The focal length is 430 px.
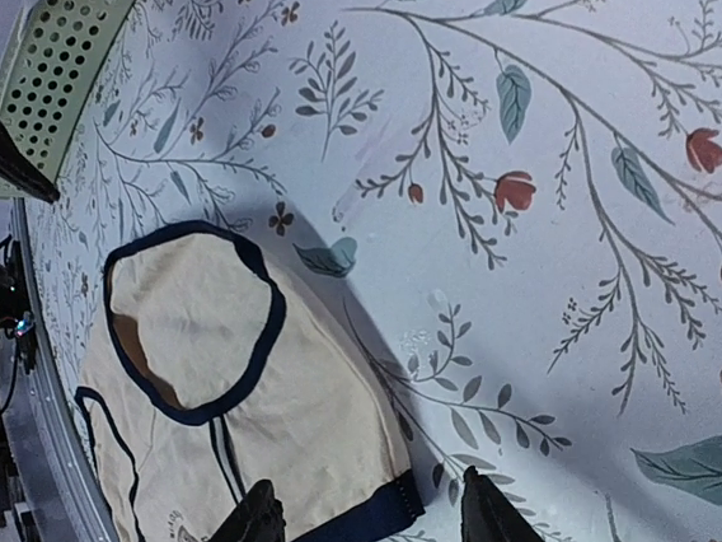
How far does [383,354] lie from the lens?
0.13m

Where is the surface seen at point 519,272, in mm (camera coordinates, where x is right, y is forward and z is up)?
(42, 110, 0)

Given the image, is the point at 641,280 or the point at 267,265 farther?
the point at 267,265

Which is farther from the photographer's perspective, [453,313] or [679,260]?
[453,313]

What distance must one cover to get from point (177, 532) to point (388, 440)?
0.501ft

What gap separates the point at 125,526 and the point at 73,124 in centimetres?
35.5

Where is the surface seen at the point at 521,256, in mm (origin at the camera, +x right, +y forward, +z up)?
(42, 109, 4)

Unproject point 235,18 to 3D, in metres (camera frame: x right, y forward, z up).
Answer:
(-0.064, 0.190, 0.129)

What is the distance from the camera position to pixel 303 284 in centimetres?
14.8

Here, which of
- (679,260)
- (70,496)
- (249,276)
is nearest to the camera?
(679,260)

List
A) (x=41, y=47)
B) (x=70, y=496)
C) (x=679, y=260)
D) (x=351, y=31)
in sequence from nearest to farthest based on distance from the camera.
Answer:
(x=679, y=260)
(x=351, y=31)
(x=41, y=47)
(x=70, y=496)

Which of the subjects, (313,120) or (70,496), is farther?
(70,496)

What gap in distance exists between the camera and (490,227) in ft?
0.38

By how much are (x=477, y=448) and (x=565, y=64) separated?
0.11 metres

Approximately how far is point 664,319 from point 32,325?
0.57 m

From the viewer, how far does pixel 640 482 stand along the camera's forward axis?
0.284 feet

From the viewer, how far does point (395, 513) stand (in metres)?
0.12

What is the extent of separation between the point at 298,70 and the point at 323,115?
2.8cm

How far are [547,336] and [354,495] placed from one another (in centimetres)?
8.7

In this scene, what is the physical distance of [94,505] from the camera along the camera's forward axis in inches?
12.25

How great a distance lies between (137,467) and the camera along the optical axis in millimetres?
227

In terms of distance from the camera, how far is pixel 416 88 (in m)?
0.13

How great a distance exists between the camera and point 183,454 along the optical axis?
7.55 inches
